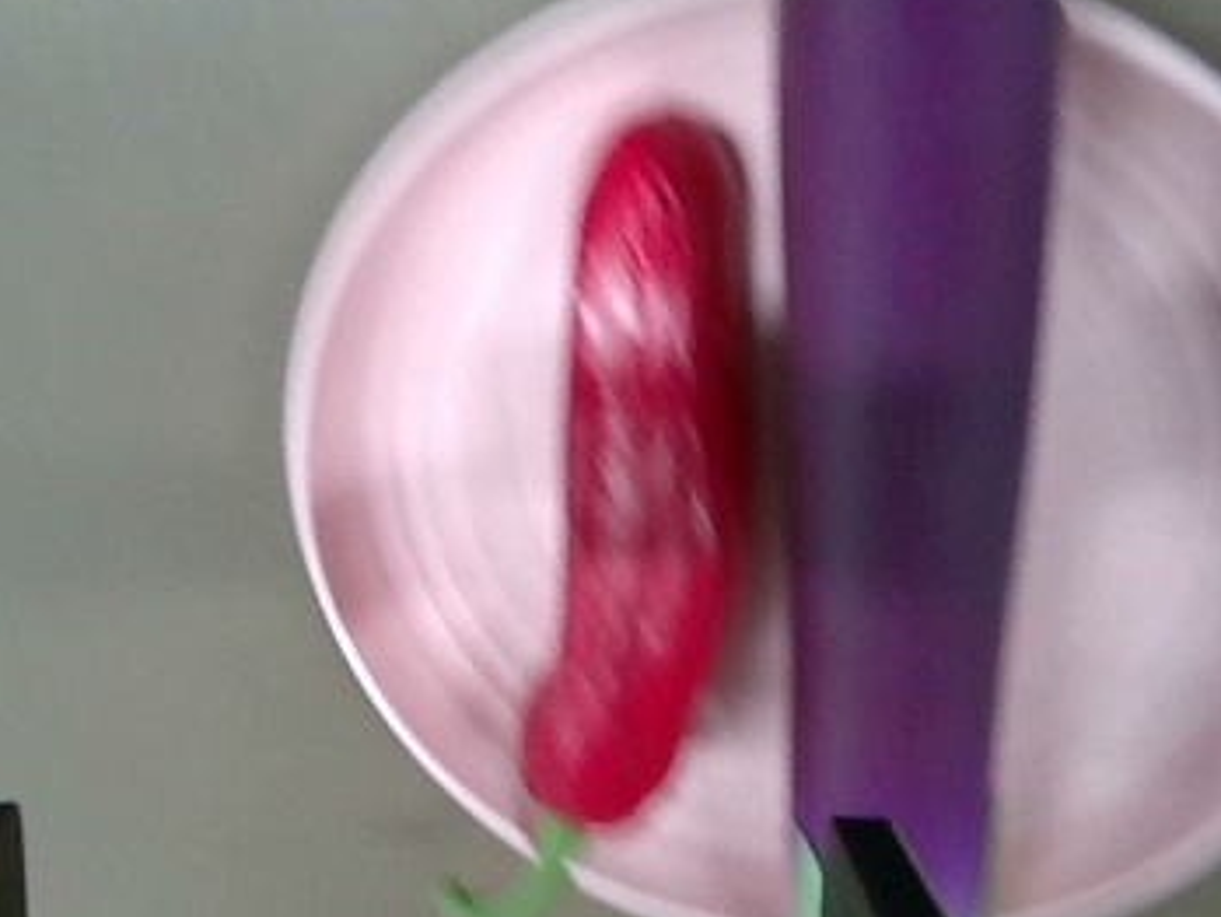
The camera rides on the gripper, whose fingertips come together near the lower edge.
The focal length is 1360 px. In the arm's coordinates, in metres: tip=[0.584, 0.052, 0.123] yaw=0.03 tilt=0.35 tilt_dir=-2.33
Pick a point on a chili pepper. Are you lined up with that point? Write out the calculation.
Chili pepper: at (659, 463)
Where the gripper would land: (576, 569)
Error right in the picture ≈ 0.015 m
Error up in the picture ≈ 0.022 m
Picture right, in the arm's axes = (cos(yaw), sin(yaw)) = (cos(0.03), sin(0.03)) = (1.000, 0.030)
Picture up, in the arm's axes = (-sin(yaw), cos(yaw)) = (-0.030, 1.000)
Move = error right × picture right + error up × picture up = 0.015 × (1.000, 0.030) + 0.022 × (-0.030, 1.000) = (0.014, 0.022) m
New position = tip + move = (0.584, 0.052) + (0.014, 0.022) = (0.598, 0.074) m
Length of the move = √(0.014² + 0.022²) = 0.026 m
Lined up (within 0.02 m)? 0.026 ≥ 0.02, so no
